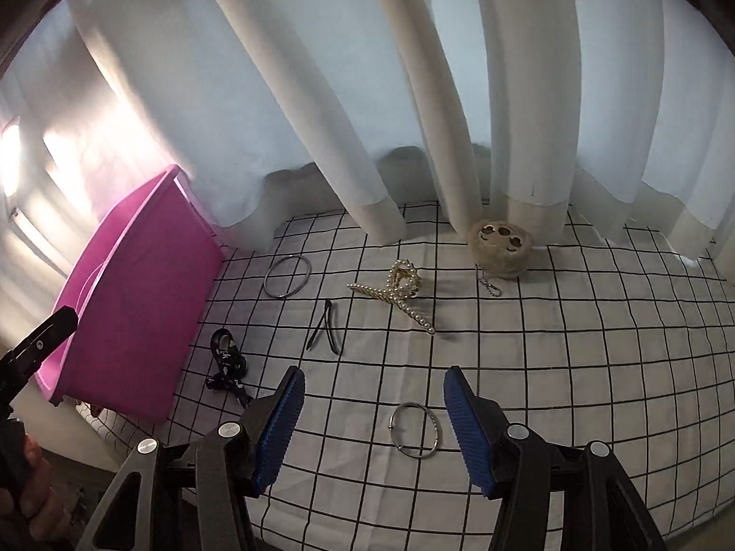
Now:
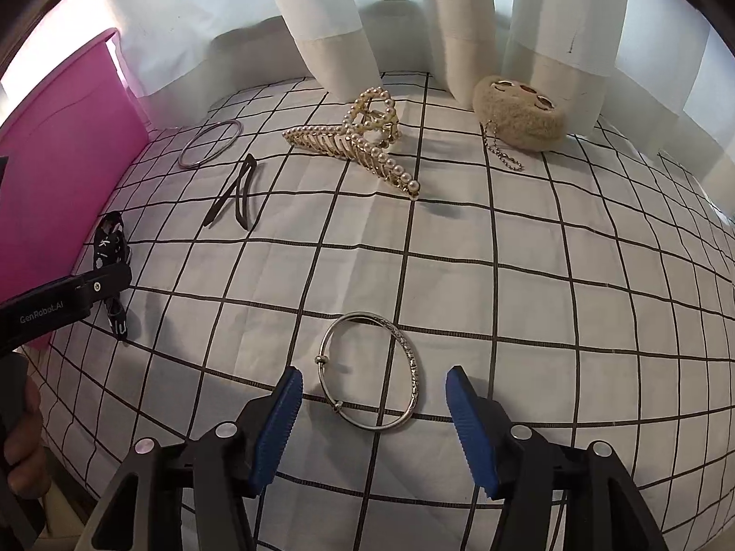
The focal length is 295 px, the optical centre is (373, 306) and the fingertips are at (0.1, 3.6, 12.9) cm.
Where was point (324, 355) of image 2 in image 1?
[392, 425]
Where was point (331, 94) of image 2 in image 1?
[370, 237]
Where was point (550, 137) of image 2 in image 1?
[519, 269]
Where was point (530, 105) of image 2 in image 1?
[503, 251]
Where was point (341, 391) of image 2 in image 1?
[401, 441]
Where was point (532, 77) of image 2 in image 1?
[508, 214]
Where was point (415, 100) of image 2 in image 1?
[430, 241]
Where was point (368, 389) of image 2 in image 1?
[414, 439]
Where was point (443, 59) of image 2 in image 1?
[445, 206]
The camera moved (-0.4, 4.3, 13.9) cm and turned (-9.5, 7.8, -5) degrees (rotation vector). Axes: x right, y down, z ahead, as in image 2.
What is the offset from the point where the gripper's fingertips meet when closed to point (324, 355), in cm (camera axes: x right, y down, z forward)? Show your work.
Same point in image 1: (392, 425)
Lens distortion: too large to triangulate
Depth by eye ≈ 13.1 cm
Right of the camera = (x − centre x) × depth ÷ focal length = (324 − 373) × 13.1 ÷ 295 = -2.2 cm
Down from the camera = (y − centre y) × depth ÷ focal length = (355 − 306) × 13.1 ÷ 295 = 2.2 cm
From the fingertips = (right, down, depth) − fingertips = (-2.2, 2.2, 13.1) − (0.1, 3.6, 12.9) = (-2.3, -1.4, 0.2) cm
Between the fingers? maybe
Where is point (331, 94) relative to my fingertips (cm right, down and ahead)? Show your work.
Same point in image 1: (370, 237)
Lens distortion: too large to triangulate
Depth by eye ≈ 22.7 cm
Right of the camera ≈ -4.0 cm
Down from the camera ≈ -20.4 cm
From the fingertips = (right, down, depth) − fingertips = (-4.0, -20.4, 22.7) − (0.1, 3.6, 12.9) = (-4.1, -24.0, 9.8) cm
Between the fingers? no
